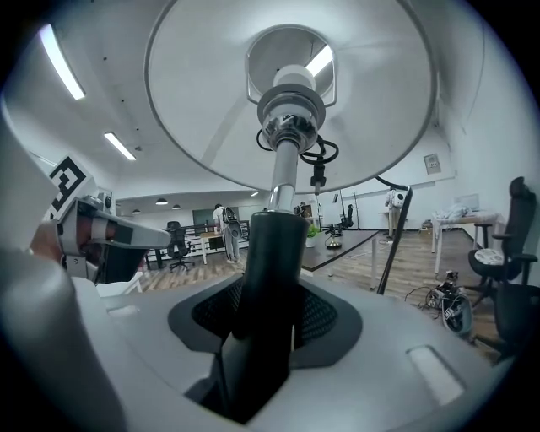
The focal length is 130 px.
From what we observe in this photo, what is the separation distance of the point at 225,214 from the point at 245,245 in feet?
5.738

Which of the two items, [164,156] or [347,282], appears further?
[164,156]

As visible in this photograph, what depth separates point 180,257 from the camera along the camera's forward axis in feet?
7.955

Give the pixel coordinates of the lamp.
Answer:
(283, 181)

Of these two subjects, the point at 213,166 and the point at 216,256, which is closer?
the point at 213,166

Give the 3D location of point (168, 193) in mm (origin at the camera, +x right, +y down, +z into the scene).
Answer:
(-3023, -611, 3222)

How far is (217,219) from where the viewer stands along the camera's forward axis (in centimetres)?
305.7

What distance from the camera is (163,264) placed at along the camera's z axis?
2.684 m

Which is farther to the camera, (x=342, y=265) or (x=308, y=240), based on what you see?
(x=342, y=265)

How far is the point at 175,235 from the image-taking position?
233.7 centimetres

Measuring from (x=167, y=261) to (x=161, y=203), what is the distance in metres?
2.331

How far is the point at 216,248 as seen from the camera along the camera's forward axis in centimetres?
385.0

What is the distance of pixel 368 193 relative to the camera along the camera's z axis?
11.545ft

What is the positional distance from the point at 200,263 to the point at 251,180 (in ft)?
11.252

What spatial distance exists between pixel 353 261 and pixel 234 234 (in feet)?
8.240

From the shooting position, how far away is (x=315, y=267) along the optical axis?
2.247 ft

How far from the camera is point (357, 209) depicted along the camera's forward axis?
3.937 m

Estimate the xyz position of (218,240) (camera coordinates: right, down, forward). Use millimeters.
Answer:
(-1624, 864, 3912)
